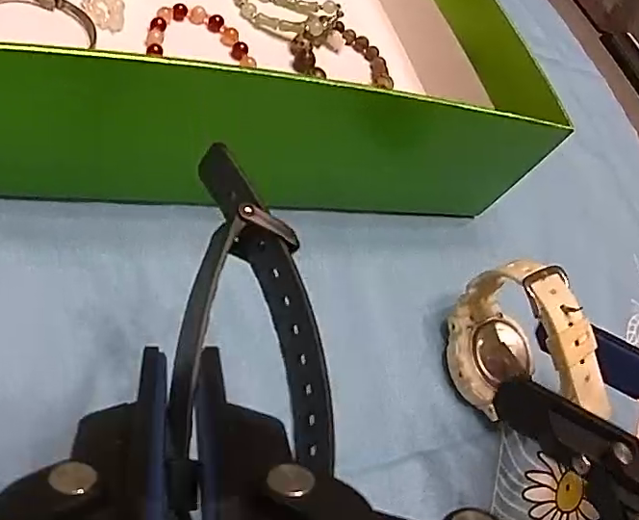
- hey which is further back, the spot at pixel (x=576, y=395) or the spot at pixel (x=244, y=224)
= spot at pixel (x=576, y=395)
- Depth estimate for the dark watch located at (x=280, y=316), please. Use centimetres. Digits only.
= 13.2
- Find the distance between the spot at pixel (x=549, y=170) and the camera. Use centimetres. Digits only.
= 36.4
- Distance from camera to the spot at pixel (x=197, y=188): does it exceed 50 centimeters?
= no
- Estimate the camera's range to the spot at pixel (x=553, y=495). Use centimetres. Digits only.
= 24.0
